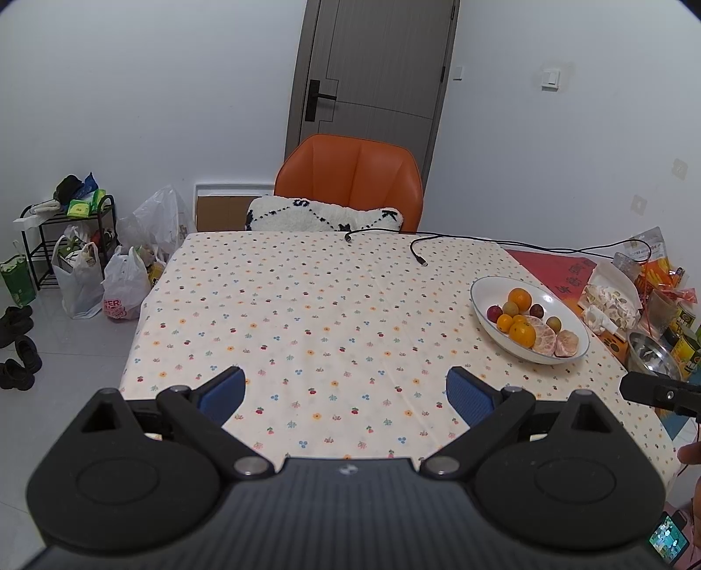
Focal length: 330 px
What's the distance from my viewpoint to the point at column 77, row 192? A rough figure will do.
1.2 m.
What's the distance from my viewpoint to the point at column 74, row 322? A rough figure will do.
1.2 m.
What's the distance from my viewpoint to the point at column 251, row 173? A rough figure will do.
1.7 m.
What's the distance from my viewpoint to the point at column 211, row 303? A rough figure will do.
0.4 m.
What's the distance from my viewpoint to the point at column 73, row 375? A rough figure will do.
1.0 m.
